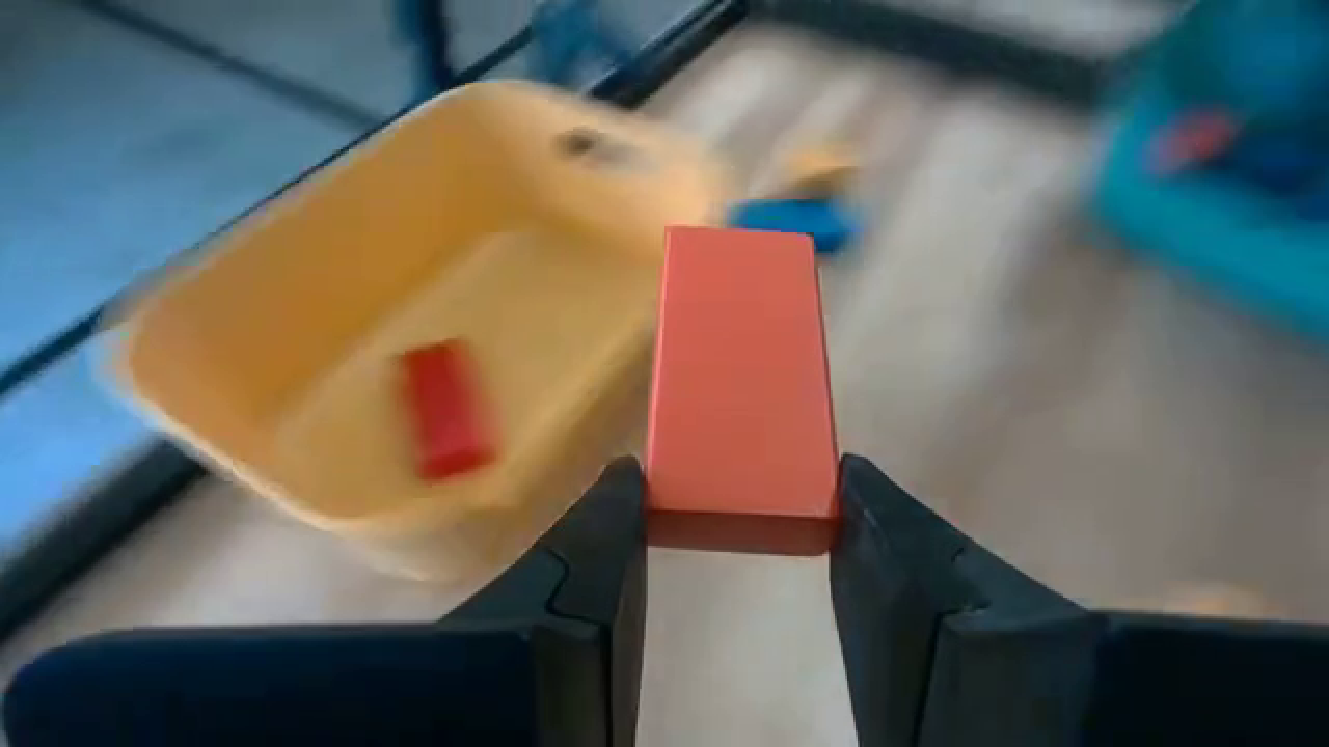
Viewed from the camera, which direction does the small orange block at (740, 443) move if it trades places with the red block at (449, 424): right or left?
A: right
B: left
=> B
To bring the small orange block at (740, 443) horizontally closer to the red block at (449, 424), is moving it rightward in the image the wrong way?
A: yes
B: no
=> A
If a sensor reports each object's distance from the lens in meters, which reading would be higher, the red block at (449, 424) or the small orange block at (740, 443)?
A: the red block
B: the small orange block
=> A
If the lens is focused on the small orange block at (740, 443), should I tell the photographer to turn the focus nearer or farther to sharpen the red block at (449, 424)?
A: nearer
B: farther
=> B
